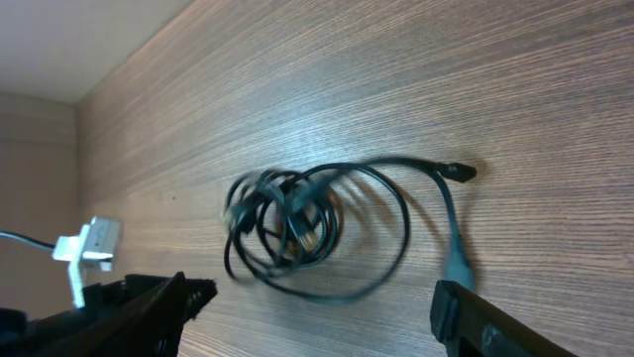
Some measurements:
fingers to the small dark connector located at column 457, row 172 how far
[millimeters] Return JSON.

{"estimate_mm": 192}

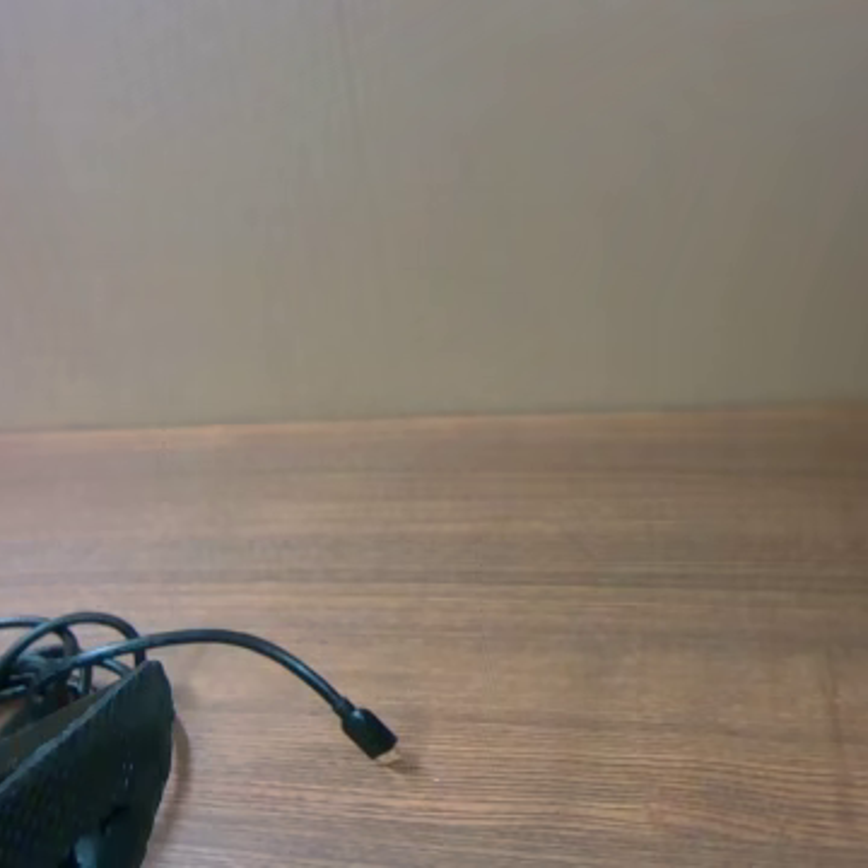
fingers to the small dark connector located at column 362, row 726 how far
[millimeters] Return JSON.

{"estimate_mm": 254}

